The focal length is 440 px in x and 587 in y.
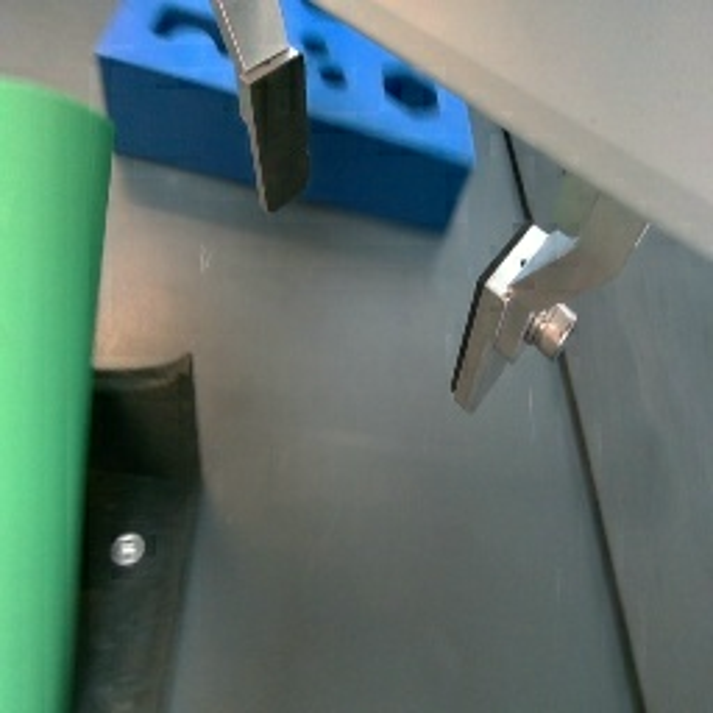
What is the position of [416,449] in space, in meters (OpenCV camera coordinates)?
(0.036, 0.038, 0.233)

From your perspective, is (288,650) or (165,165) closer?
(288,650)

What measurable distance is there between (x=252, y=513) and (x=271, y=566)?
20 millimetres

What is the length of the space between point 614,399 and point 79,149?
0.893ft

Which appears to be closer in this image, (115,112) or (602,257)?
(602,257)

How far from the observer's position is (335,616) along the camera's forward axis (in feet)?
0.614

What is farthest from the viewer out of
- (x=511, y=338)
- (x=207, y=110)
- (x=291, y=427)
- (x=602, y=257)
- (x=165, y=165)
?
(x=165, y=165)

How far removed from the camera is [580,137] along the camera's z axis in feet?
0.216

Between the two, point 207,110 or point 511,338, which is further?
point 207,110

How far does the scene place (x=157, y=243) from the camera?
25.3 centimetres

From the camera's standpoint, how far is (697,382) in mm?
228

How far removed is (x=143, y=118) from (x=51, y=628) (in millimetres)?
219

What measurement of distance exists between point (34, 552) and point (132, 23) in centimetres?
23.6

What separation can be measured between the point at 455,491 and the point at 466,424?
33 millimetres

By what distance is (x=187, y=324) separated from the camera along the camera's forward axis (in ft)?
0.768

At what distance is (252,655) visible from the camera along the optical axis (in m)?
0.174

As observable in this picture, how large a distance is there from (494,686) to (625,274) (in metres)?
0.205

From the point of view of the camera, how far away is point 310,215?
29.2 cm

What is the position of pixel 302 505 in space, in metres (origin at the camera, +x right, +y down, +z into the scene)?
(-0.022, 0.053, 0.205)

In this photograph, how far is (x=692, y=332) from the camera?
0.783 ft

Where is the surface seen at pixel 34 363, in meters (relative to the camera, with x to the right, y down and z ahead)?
(-0.087, 0.002, 0.119)

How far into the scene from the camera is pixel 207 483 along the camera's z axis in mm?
200

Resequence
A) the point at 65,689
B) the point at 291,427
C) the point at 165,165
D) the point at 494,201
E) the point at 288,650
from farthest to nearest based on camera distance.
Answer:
the point at 494,201 → the point at 165,165 → the point at 291,427 → the point at 288,650 → the point at 65,689
